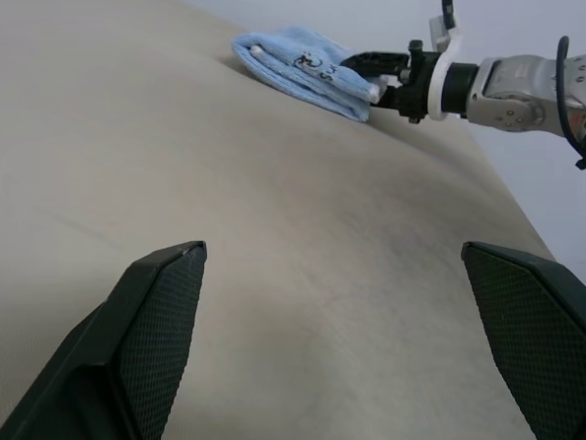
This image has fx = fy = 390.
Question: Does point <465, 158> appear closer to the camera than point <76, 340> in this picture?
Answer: No

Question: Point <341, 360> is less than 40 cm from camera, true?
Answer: Yes

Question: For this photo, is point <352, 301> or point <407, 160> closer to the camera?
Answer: point <352, 301>

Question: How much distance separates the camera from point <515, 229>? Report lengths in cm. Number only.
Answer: 33.0

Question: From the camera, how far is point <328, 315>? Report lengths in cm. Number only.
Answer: 17.0

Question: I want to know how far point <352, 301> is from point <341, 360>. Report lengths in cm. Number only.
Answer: 3.6

